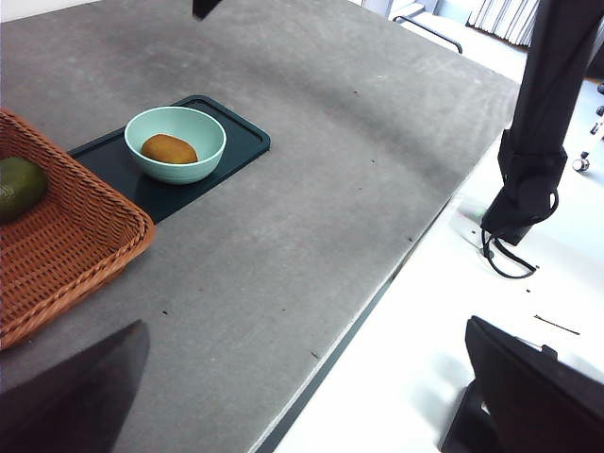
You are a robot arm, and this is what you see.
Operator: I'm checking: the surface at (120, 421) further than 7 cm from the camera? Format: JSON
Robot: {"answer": true}
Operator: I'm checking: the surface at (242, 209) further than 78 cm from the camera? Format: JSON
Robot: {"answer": false}
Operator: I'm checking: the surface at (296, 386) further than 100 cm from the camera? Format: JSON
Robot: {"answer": false}
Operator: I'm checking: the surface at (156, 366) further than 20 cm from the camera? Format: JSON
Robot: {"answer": true}
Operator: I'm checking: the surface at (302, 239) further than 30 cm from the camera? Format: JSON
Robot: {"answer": true}
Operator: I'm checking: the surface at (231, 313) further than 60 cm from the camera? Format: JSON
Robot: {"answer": false}
